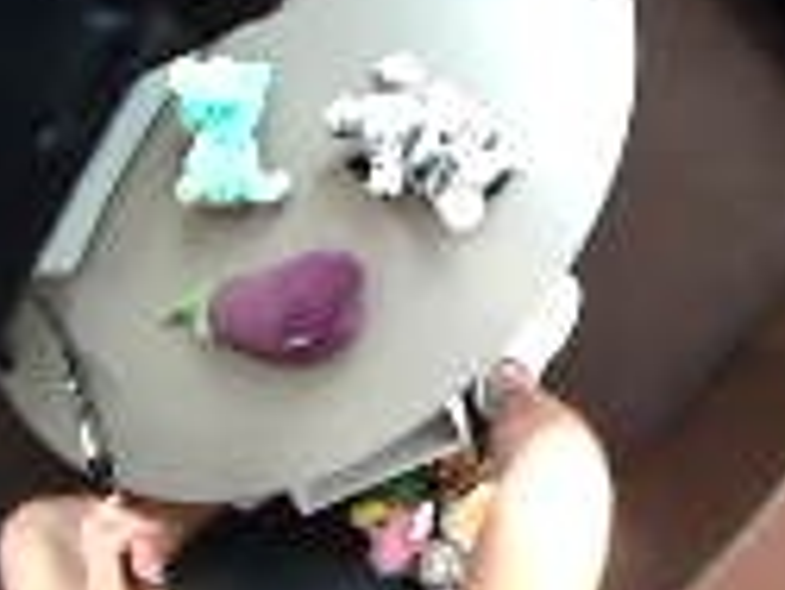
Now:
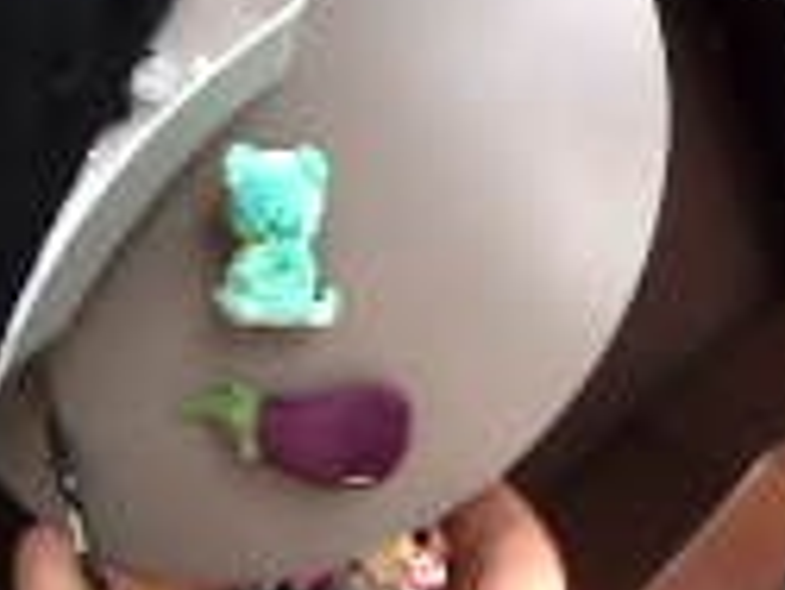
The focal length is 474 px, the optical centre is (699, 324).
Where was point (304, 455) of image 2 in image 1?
[251, 329]
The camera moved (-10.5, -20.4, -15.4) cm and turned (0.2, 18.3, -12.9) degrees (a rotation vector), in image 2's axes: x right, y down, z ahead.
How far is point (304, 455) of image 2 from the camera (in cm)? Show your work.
Match in image 1: (251, 329)
Lens distortion: too large to triangulate
Depth ≈ 32.4 cm
